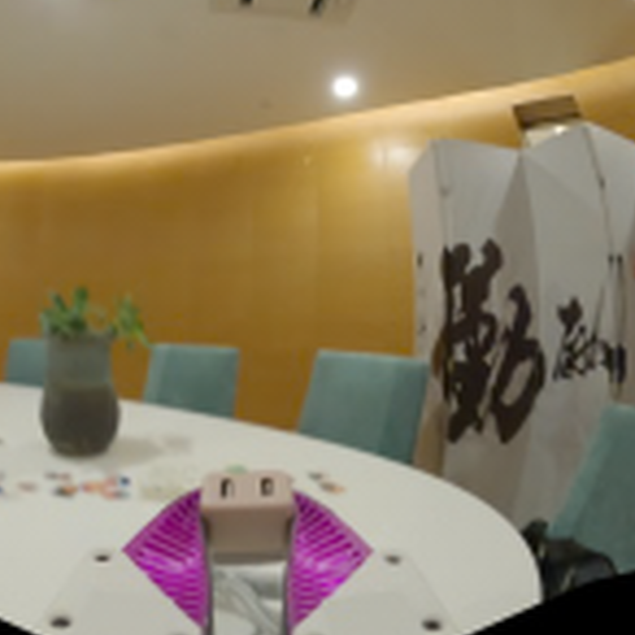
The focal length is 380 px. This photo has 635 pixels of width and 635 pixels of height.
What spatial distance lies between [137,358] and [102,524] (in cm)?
281.6

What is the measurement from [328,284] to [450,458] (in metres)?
1.651

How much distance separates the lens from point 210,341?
9.686ft

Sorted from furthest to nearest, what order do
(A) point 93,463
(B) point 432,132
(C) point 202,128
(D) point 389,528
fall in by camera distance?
(C) point 202,128 > (B) point 432,132 > (A) point 93,463 > (D) point 389,528

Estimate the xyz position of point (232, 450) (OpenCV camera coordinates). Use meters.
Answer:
(-0.203, 0.327, 0.885)

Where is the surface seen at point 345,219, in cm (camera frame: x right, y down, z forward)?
(22.1, -71.2, 271.8)

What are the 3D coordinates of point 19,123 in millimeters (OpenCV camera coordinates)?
(-2157, -1577, 1932)

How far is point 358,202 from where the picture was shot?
105.88 inches

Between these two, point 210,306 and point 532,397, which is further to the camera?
point 210,306

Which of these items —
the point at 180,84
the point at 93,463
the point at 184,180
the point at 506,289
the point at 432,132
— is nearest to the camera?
the point at 93,463

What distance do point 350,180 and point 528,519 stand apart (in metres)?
2.436

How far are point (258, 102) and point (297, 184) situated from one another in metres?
0.718

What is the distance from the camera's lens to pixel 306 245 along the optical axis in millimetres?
2793

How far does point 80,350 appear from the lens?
685 mm

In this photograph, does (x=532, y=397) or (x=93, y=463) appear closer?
(x=93, y=463)

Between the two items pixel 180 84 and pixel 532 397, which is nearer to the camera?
pixel 532 397

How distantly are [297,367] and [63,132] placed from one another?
2676 millimetres

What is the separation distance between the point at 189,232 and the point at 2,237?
5.939ft

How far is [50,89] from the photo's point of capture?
5.544ft

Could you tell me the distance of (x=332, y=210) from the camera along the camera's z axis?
2.744 metres

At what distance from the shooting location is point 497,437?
4.503 feet

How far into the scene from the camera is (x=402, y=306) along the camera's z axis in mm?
2589

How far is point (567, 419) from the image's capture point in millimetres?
1173
